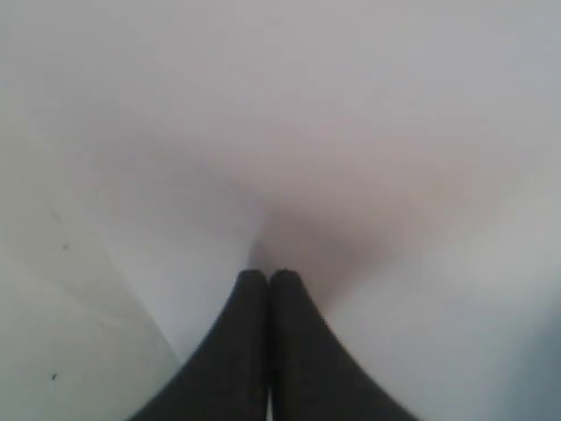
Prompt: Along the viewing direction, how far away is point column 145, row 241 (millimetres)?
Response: ~126 mm

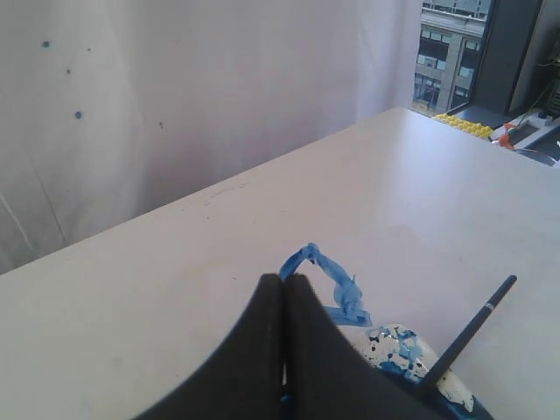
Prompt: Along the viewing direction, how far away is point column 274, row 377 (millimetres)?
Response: ~71 mm

